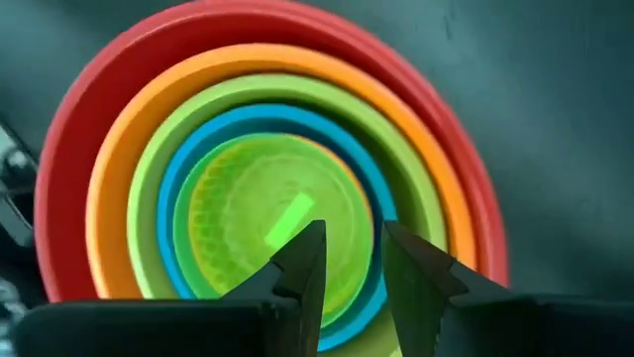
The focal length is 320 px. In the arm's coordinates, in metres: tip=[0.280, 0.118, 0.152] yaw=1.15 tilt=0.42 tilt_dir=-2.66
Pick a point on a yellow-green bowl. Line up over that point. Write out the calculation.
Yellow-green bowl: at (263, 212)
Where the gripper would land: (388, 192)
Offset right in the picture ≈ -0.063 m
Offset up in the picture ≈ -0.008 m
Picture right, in the arm's axes = (cos(yaw), sin(yaw)) = (cos(1.15), sin(1.15)) = (0.408, 0.913)
Picture up, in the arm's axes = (-sin(yaw), cos(yaw)) = (-0.913, 0.408)
Move = offset right * picture right + offset up * picture up = -0.063 * (0.408, 0.913) + (-0.008) * (-0.913, 0.408) = (-0.018, -0.061) m
Goal = tip + move = (0.280, 0.118) + (-0.018, -0.061) = (0.262, 0.057) m
Length of the move = sqrt((-0.018)^2 + (-0.061)^2) = 0.064 m
Lined up to begin with (within 0.02 m)? 0.064 >= 0.02, so no
